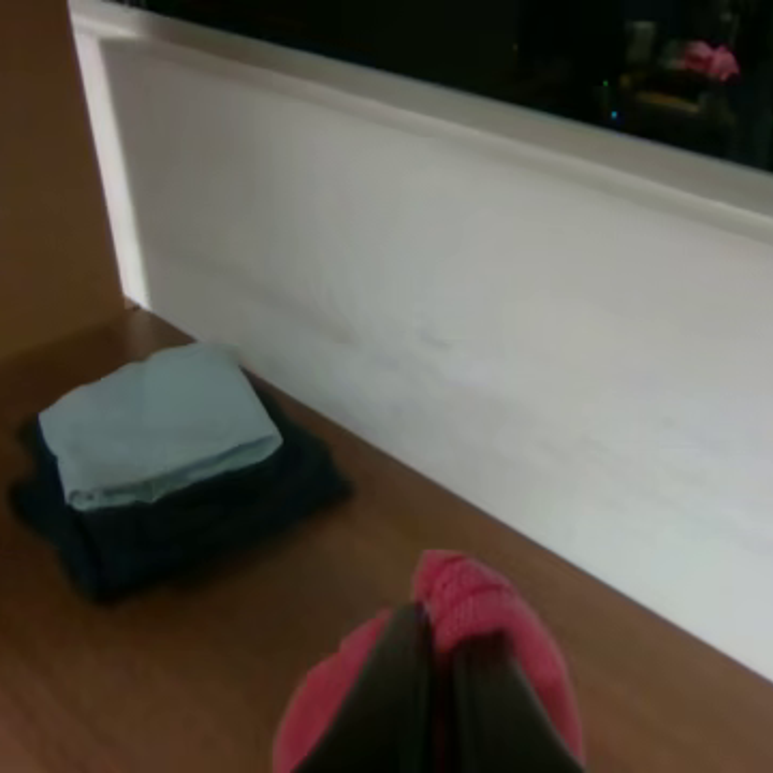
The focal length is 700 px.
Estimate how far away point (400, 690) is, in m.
0.07
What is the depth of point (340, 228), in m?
0.69
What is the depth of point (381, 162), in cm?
62.3
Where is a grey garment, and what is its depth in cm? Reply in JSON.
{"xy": [166, 426], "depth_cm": 69.2}
